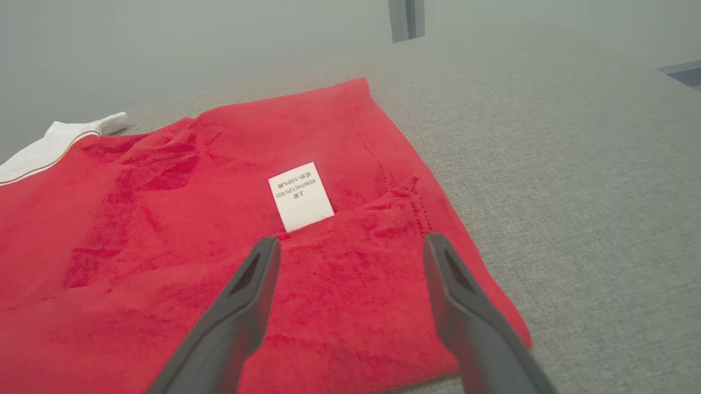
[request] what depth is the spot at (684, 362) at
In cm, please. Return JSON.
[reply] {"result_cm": 12.6}
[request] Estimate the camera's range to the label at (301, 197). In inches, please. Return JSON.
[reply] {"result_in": 6.9}
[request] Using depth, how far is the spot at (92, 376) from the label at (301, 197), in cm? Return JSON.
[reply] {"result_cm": 11.4}
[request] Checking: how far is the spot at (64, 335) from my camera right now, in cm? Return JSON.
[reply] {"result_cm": 15.1}
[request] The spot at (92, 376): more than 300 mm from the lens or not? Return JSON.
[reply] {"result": false}
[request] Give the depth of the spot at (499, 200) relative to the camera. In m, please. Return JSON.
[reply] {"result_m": 0.189}
